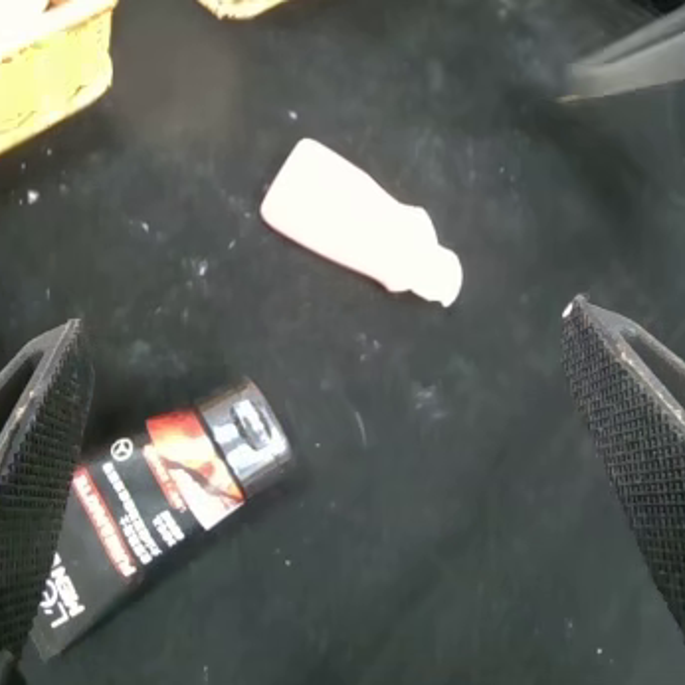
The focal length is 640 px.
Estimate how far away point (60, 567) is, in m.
0.26
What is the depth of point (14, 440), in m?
0.09
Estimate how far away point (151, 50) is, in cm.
37.3
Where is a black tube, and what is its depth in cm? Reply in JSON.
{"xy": [161, 484], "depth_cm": 25.6}
